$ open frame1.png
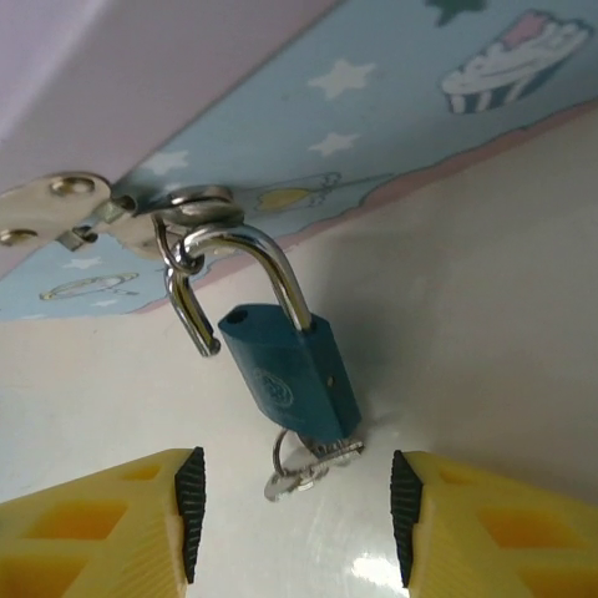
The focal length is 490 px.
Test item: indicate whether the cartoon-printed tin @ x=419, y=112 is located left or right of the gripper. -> right
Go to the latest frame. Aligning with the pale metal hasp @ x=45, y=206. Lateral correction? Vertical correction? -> left: 0.035 m, then up: 0.054 m
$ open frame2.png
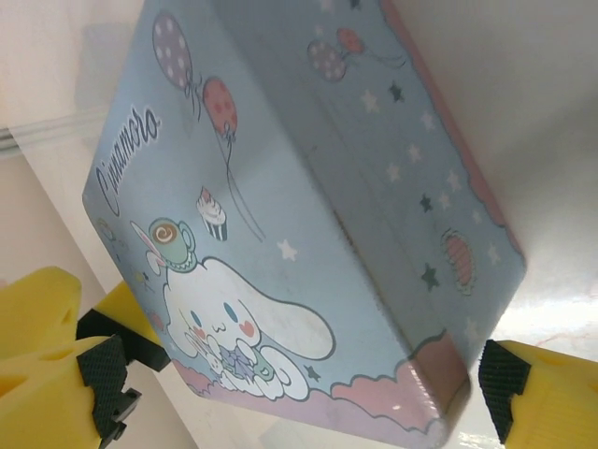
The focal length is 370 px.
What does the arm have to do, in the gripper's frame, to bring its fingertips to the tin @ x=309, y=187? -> right: 0.001 m, then up: 0.044 m, then forward: 0.005 m
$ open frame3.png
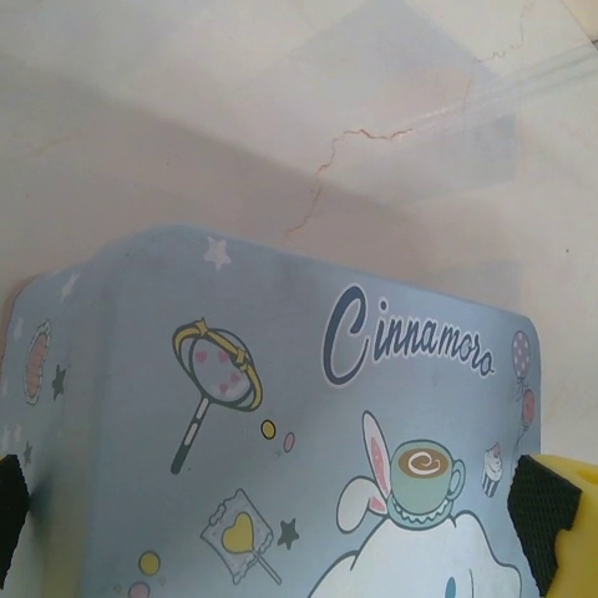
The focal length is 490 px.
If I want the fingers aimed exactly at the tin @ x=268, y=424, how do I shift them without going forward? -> right: 0.001 m, then up: 0.008 m
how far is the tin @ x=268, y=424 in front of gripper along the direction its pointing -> 0.006 m
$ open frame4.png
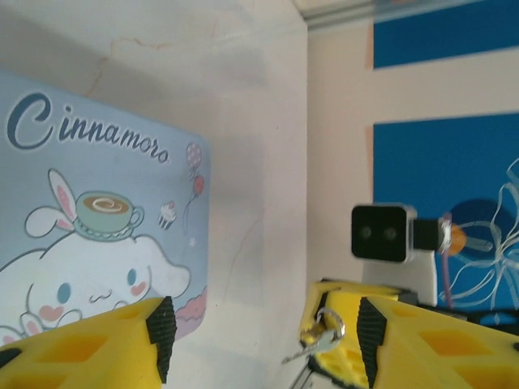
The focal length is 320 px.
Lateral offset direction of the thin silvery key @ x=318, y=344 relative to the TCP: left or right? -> right
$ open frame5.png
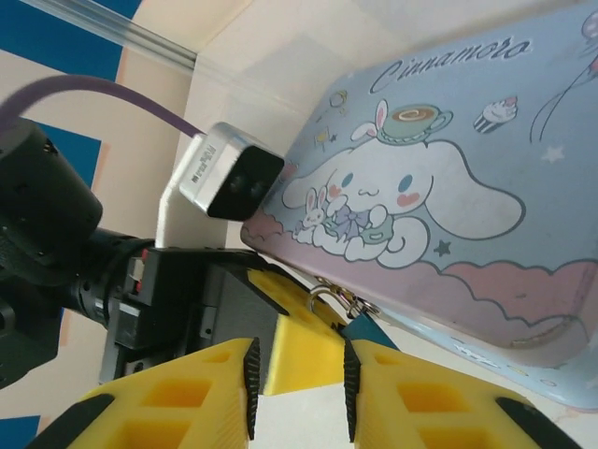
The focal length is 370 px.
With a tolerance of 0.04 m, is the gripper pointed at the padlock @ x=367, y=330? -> no
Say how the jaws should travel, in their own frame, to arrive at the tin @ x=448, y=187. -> right: 0.054 m, then up: 0.024 m, then forward: 0.058 m
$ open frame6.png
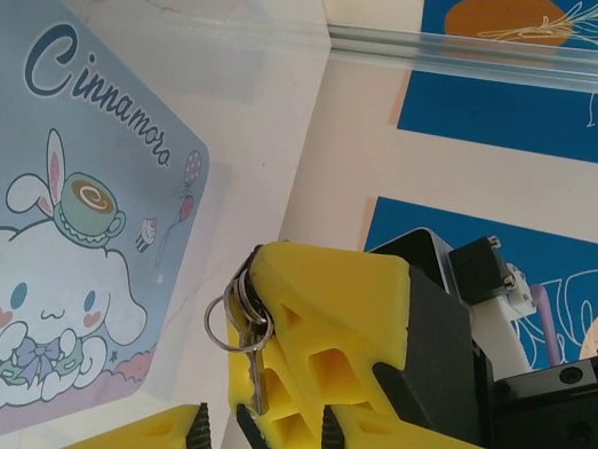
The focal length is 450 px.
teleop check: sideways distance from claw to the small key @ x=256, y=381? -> left: 0.002 m
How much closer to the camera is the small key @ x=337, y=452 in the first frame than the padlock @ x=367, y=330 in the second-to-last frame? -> 0.058 m
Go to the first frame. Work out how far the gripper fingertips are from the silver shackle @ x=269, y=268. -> 0.041 m
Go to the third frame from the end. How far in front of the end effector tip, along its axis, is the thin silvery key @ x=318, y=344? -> 0.037 m
